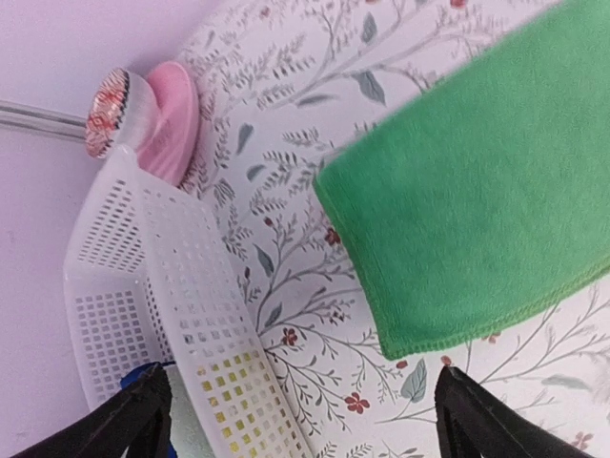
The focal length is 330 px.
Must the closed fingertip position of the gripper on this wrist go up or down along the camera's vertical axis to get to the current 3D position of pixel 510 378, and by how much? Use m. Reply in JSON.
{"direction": "down", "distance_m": 0.041}

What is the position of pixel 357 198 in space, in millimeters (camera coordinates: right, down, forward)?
(37, -17, 215)

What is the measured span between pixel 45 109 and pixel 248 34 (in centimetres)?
35.4

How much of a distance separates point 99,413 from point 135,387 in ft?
0.05

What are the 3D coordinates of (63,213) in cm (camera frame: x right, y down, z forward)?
(-34.8, -1.6, 38.7)

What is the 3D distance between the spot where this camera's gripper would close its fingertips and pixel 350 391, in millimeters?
147

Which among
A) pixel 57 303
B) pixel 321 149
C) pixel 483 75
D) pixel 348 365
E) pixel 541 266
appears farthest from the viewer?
pixel 57 303

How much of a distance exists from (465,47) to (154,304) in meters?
0.42

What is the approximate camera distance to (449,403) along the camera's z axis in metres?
0.08

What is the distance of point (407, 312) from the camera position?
0.19m

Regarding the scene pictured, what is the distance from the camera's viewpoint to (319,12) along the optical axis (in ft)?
0.83

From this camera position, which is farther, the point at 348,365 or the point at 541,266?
the point at 348,365

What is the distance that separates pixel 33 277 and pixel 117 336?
5.43 inches

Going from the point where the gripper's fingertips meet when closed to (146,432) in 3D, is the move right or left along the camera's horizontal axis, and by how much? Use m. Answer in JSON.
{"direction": "left", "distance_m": 0.048}

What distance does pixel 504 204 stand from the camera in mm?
167

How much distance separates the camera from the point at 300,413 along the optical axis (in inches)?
9.52

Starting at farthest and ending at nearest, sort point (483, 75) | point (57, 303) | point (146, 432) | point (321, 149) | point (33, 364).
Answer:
point (57, 303) > point (33, 364) > point (321, 149) > point (483, 75) > point (146, 432)

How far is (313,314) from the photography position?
0.24 metres

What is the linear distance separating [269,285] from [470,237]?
0.16m

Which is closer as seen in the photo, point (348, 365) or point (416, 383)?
point (416, 383)

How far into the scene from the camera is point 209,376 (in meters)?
0.18

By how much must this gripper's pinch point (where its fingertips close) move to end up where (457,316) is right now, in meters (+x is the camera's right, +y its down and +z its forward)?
(0.095, 0.005, 0.086)

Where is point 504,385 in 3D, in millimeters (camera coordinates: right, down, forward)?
(124, 99, 156)

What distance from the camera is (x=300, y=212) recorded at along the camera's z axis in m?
0.25

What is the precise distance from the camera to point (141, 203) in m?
0.21

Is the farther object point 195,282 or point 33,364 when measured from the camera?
point 33,364

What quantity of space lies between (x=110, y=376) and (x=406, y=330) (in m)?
0.34
